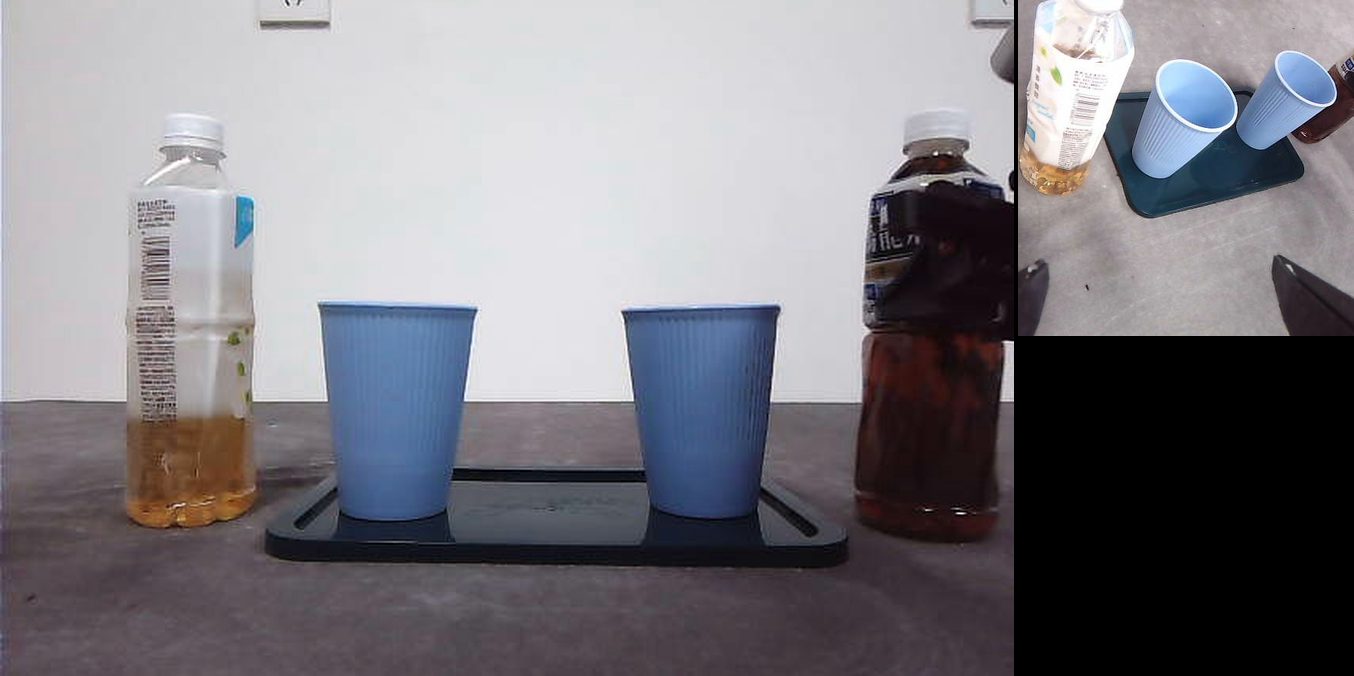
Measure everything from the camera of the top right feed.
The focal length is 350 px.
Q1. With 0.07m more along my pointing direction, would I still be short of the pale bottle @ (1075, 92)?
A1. Yes

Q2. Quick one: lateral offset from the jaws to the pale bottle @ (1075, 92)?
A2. Left 55mm

